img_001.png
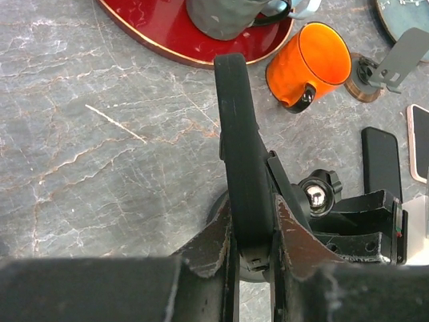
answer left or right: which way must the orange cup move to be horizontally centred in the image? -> left
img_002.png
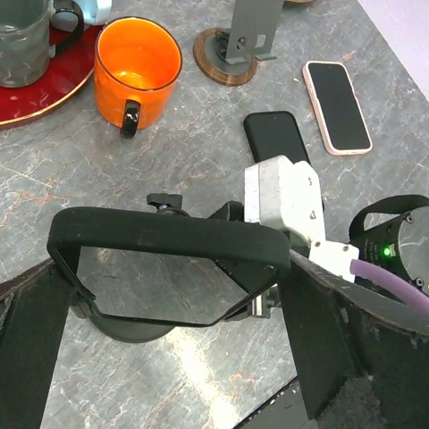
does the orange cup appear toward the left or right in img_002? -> left
